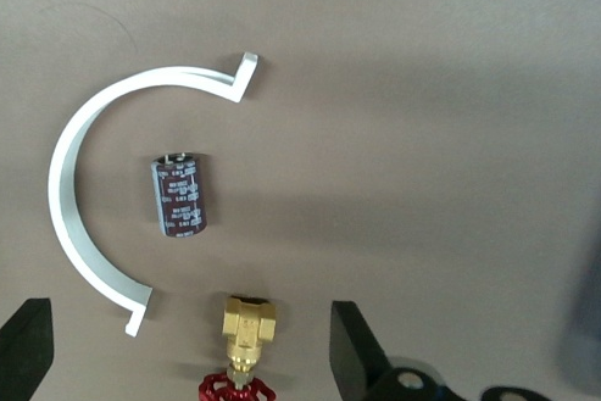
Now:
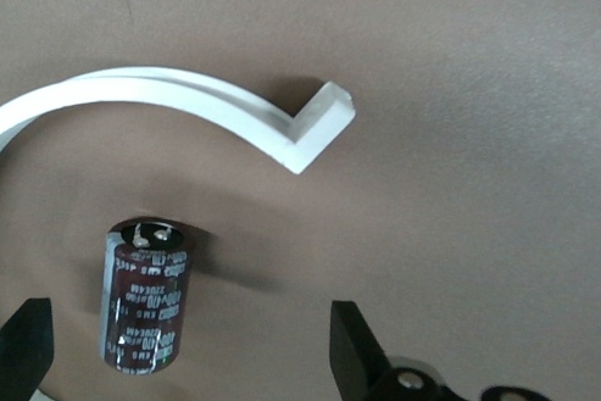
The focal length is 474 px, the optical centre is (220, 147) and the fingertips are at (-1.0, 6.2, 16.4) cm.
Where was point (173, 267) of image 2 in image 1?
[189, 169]
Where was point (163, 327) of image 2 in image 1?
[192, 205]
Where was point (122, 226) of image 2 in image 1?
[158, 158]
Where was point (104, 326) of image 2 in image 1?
[161, 213]
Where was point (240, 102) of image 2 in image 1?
[203, 74]
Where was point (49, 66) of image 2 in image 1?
[99, 84]
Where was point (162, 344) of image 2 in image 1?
[195, 216]
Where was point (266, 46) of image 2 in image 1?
[210, 43]
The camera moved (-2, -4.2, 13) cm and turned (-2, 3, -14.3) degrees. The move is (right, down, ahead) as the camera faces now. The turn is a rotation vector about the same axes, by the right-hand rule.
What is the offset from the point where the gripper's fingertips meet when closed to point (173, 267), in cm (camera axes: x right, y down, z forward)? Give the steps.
Same point in image 1: (189, 169)
Lens distortion: small
Without the rotation = (189, 169) rotated by (2, -3, 14.3) degrees = (162, 141)
Parallax in y = 141 - 267 = -126 px
Pixels from centre = 141 - 147 = -6 px
Depth = (focal length * move down - pixels from centre * move ahead) / parallax = (474 * (-4.2) - (-6) * 13) / (-126) = (-1990.8 - (-78)) / (-126) = -1912.8 / (-126) = 15.2 cm
Right of the camera = (x - centre x) * depth / focal length = (173 - 220) * 15.2 / 474 = -1.5 cm
Down from the camera = (y - centre y) * depth / focal length = (267 - 147) * 15.2 / 474 = 3.8 cm
Offset = (right, down, depth) - fingertips = (-1.5, 3.8, 15.2) - (-1.0, 6.2, 16.4) = (-0.5, -2.4, -1.2) cm
Between the fingers? no
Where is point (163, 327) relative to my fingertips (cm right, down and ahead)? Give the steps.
Same point in image 1: (192, 205)
Lens distortion: small
Without the rotation = (192, 205) rotated by (2, -3, 14.3) degrees = (156, 177)
Parallax in y = 177 - 327 = -150 px
Pixels from centre = 177 - 147 = 30 px
Depth = (focal length * move down - pixels from centre * move ahead) / parallax = (474 * (-4.2) - 30 * 13) / (-150) = (-1990.8 - 390) / (-150) = -2380.8 / (-150) = 15.9 cm
Right of the camera = (x - centre x) * depth / focal length = (163 - 220) * 15.9 / 474 = -1.9 cm
Down from the camera = (y - centre y) * depth / focal length = (327 - 147) * 15.9 / 474 = 6.0 cm
Offset = (right, down, depth) - fingertips = (-1.9, 6.0, 15.9) - (-1.0, 6.2, 16.4) = (-0.9, -0.2, -0.5) cm
Between the fingers? yes
